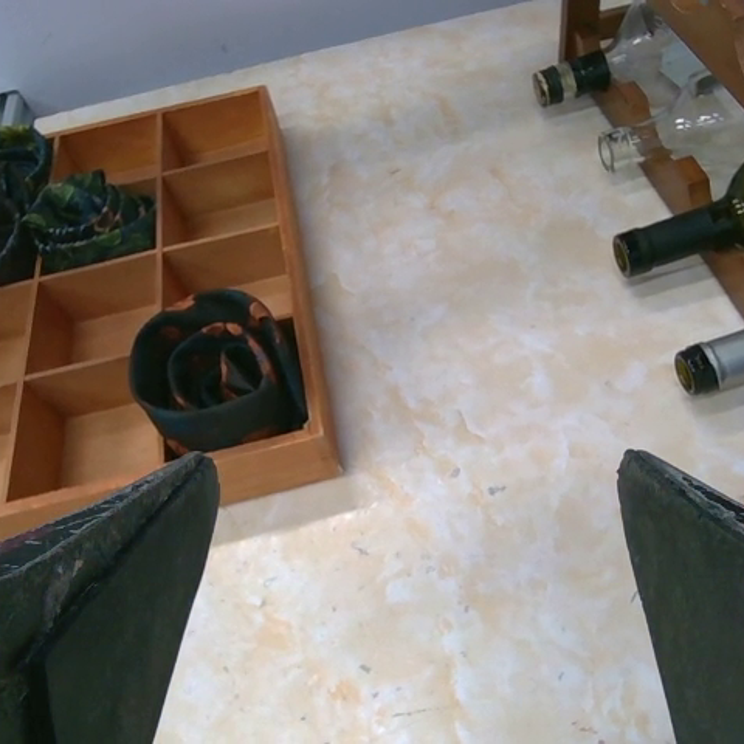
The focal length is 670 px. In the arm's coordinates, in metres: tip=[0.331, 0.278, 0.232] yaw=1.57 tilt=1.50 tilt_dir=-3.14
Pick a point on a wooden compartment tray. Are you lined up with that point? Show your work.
Wooden compartment tray: pixel (45, 340)
Where the gripper would land, going straight down: (454, 684)
Gap right in the image ~ -0.260 m
Gap up in the image ~ 0.206 m
Image right, in the arm's axes = (cos(yaw), sin(yaw)) = (cos(1.57), sin(1.57)) = (0.001, 1.000)
Image up, in the arm's axes = (-sin(yaw), cos(yaw)) = (-1.000, 0.001)
Move = gap right * image right + gap up * image up = -0.260 * (0.001, 1.000) + 0.206 * (-1.000, 0.001) = (-0.206, -0.260) m
Goal = tip + move = (0.331, 0.278) + (-0.206, -0.260) = (0.125, 0.018) m
Length of the move = sqrt((-0.206)**2 + (-0.260)**2) = 0.332 m
Lined up (within 0.02 m)? 0.332 >= 0.02, so no
